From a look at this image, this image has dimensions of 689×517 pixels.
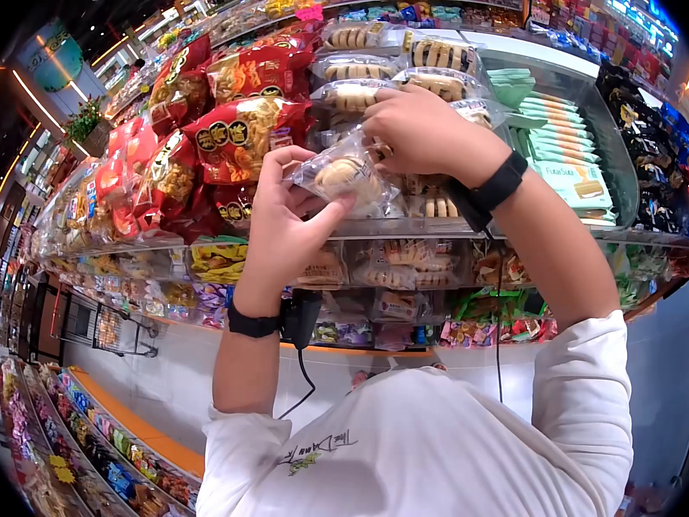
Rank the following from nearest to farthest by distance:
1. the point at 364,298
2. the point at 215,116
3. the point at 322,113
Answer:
1. the point at 215,116
2. the point at 322,113
3. the point at 364,298

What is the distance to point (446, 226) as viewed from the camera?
32.6 centimetres

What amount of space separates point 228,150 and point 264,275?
0.147m

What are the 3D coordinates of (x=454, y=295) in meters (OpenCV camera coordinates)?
(0.322, 0.109, 0.720)

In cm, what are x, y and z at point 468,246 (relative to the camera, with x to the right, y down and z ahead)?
(25.1, -2.6, 49.5)

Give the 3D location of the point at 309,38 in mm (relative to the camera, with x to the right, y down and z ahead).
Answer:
(-56, -342, 302)

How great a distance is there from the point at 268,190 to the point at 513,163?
22.1 centimetres

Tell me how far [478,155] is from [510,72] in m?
0.237

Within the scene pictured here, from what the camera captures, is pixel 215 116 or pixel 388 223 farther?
pixel 388 223

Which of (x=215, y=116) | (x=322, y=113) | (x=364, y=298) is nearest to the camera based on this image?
(x=215, y=116)

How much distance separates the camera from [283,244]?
0.229 m

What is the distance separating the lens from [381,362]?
142.8cm

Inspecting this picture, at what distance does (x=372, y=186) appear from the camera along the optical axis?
27.0 centimetres

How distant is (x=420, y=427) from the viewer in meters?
0.251

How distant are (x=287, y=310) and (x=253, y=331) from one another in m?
0.049

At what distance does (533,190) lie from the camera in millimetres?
183

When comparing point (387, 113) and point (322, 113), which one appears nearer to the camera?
point (387, 113)

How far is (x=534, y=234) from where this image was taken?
19.3 cm

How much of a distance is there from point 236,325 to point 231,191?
0.543 feet

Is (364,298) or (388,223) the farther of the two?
(364,298)

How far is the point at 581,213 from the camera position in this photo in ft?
0.845

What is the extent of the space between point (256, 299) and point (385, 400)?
0.776ft

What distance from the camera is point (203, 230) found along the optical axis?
0.351 metres
